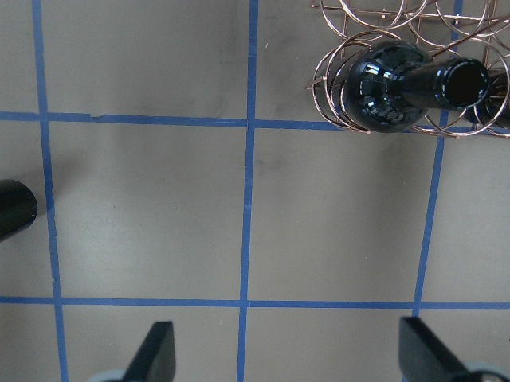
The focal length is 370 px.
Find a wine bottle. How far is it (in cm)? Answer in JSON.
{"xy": [394, 83], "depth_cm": 26.0}
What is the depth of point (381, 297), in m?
0.500
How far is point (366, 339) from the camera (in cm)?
51.3
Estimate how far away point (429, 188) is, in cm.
46.9
